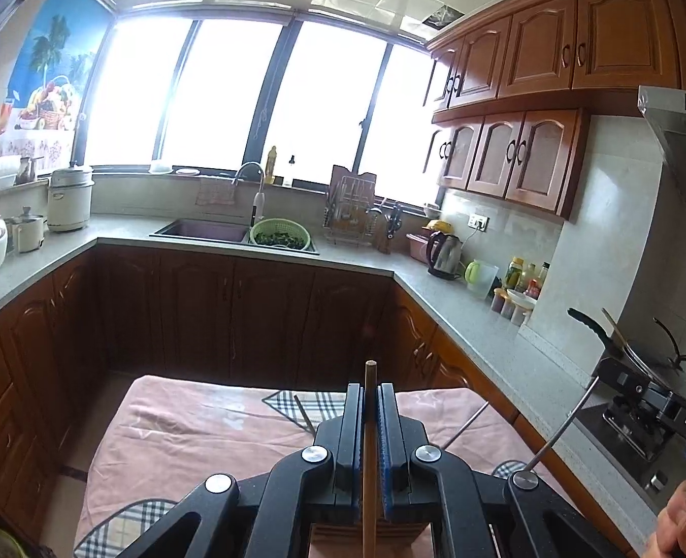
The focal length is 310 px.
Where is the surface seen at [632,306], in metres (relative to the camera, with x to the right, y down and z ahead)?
(0.844, 0.053, 0.631)

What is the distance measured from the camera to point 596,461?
16.57 inches

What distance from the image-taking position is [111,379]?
1305 millimetres

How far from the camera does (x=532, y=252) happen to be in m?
1.34

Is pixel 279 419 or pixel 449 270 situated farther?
pixel 449 270

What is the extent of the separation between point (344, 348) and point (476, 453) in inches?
44.92

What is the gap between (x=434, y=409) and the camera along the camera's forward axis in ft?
2.05

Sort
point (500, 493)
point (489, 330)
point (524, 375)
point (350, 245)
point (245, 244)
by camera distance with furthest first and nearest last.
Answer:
1. point (350, 245)
2. point (245, 244)
3. point (489, 330)
4. point (524, 375)
5. point (500, 493)

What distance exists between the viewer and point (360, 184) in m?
1.87

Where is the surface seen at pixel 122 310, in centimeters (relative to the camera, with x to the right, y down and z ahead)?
(-109.7, 12.0, 127.5)

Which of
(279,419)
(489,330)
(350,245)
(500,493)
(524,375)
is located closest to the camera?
(500,493)

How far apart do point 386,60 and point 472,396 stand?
1.99 meters

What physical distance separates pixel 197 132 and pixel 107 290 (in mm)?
1050

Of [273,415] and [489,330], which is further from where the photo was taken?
[489,330]

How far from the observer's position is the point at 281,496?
0.06 metres

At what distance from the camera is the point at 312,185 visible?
191.5cm

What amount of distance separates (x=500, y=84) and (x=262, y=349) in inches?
68.10

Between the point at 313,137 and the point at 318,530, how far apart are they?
1968 millimetres

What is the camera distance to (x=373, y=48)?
169.2cm

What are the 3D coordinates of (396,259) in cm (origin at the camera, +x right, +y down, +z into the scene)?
(30.5, -11.1, 179.7)

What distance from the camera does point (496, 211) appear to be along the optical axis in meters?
1.60

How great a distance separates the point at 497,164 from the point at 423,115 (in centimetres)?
84.7
